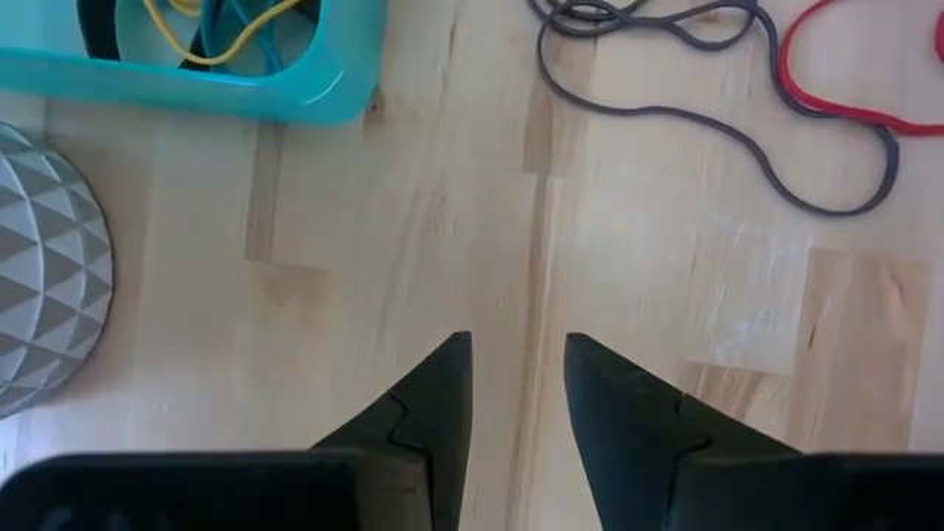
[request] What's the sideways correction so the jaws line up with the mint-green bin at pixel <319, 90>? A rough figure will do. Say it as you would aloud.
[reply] left by two inches
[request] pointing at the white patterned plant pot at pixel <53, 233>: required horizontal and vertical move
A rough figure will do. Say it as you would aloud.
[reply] left by six inches; up by zero inches
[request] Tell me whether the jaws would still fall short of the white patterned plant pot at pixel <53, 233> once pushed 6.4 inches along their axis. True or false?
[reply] false
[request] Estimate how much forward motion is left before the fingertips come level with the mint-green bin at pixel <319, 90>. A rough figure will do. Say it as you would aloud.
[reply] two inches
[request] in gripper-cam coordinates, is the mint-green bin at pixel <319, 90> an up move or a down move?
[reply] up
